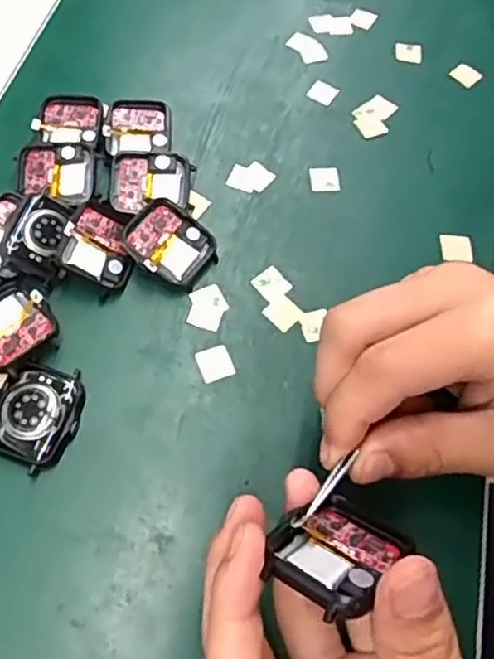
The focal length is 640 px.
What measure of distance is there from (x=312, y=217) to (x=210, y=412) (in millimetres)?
123

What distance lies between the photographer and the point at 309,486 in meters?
0.245

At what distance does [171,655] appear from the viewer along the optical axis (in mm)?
266

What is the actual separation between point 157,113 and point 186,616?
0.256 m

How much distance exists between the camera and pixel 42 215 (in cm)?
31.2

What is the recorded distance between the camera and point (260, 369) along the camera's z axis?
31.5 centimetres

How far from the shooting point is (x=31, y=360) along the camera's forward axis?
0.295 m

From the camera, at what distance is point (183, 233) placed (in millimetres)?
331

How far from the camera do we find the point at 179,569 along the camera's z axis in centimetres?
27.7

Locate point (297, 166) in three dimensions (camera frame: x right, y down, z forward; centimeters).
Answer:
(2.9, -9.5, 36.6)

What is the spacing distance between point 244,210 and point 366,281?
0.247ft

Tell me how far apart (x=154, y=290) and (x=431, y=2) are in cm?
29.3

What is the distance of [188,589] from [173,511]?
1.18 inches

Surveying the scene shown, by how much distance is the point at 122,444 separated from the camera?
11.58 inches

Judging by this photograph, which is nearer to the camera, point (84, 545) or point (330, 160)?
point (84, 545)

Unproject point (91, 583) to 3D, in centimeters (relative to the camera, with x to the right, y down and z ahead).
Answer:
(-6.4, 10.2, 27.1)

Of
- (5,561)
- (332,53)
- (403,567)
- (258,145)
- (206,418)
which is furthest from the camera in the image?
(332,53)

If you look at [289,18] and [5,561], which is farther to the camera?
[289,18]

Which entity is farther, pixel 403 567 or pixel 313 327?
pixel 313 327

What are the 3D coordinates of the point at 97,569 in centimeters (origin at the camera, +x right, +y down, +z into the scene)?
(-6.2, 9.7, 27.3)

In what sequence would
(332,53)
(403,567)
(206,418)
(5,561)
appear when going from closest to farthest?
(403,567) < (5,561) < (206,418) < (332,53)

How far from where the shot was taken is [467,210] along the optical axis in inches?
14.35

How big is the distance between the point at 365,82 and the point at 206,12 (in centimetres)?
11.9
